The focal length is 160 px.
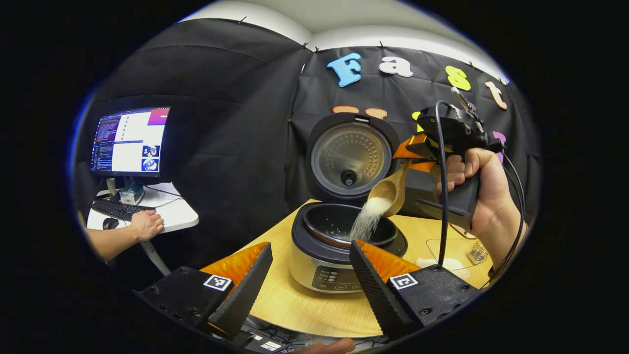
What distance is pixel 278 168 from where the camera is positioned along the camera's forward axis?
916mm

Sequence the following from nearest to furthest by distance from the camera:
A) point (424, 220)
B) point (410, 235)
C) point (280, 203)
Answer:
point (410, 235) → point (424, 220) → point (280, 203)

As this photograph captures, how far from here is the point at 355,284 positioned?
190 millimetres

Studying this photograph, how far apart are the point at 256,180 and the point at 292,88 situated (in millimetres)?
713

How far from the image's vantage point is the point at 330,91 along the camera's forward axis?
2.708 ft

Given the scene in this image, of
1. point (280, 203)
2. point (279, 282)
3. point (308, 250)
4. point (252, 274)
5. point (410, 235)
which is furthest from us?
point (280, 203)

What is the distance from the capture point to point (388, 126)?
0.285 meters

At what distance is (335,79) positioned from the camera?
802 mm

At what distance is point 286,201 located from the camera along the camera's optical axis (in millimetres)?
977

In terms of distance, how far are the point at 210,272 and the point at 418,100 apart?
966 mm

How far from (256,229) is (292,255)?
78.0cm

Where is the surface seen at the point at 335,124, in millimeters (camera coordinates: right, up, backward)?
(45, 128, -303)

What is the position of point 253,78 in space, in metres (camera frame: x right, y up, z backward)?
(-0.340, 0.644, -0.667)

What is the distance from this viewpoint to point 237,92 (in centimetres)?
64.2

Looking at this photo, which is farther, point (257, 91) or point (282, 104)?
point (282, 104)

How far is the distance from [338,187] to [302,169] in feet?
1.812

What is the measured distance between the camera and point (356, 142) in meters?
0.330

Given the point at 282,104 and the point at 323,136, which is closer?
the point at 323,136

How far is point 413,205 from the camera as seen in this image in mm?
674

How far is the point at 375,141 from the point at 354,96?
64.2 cm

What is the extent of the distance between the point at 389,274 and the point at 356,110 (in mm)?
870

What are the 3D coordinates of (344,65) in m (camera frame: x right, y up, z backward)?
(0.203, 0.846, -0.750)

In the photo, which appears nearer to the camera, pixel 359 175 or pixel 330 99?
pixel 359 175
